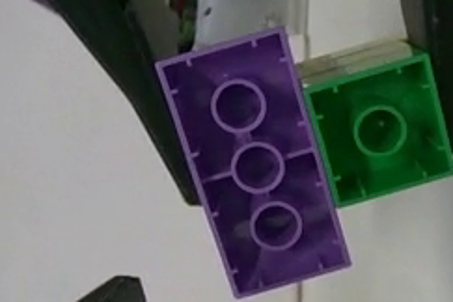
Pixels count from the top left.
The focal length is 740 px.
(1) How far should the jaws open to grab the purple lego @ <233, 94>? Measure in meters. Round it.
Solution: approximately 0.03 m
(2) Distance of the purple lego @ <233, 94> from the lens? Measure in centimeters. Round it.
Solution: approximately 18 cm
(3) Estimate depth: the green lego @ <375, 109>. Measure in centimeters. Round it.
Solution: approximately 18 cm
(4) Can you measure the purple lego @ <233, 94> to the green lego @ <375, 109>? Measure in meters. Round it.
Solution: approximately 0.04 m
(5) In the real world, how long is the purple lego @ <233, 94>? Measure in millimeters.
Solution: approximately 64 mm
